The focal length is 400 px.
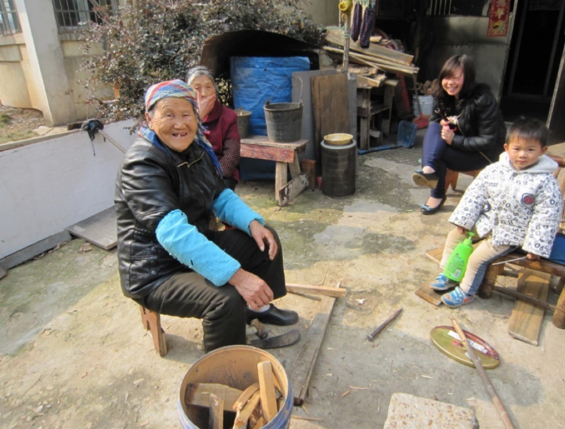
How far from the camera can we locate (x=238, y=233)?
8.36 feet

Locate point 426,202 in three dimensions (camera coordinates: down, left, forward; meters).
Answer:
(-0.14, -1.62, 4.54)

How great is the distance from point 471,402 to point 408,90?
691 centimetres

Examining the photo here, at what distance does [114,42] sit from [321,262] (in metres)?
5.25

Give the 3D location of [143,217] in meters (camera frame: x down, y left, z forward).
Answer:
(0.02, 0.69, 2.02)

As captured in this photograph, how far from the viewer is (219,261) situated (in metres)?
2.03

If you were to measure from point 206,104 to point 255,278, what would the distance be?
78.9 inches

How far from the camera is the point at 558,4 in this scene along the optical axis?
8820 millimetres

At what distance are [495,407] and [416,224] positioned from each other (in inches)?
87.2

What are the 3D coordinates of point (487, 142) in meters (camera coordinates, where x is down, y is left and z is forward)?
(-0.71, -2.01, 3.97)

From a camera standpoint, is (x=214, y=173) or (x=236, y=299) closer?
(x=236, y=299)

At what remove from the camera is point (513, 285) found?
3221mm

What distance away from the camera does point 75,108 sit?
854 cm

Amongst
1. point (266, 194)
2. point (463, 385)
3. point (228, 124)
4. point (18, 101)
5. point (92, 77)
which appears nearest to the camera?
point (463, 385)

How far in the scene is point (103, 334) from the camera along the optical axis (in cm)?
287

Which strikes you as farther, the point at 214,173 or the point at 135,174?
the point at 214,173

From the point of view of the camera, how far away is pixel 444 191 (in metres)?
4.39

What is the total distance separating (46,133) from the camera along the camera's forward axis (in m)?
7.86

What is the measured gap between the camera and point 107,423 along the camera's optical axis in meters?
2.21

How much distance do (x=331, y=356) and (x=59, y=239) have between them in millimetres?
3070

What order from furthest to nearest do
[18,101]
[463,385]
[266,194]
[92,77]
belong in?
[18,101] → [92,77] → [266,194] → [463,385]

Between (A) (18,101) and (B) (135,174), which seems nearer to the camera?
(B) (135,174)

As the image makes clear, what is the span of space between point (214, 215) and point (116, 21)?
4655mm
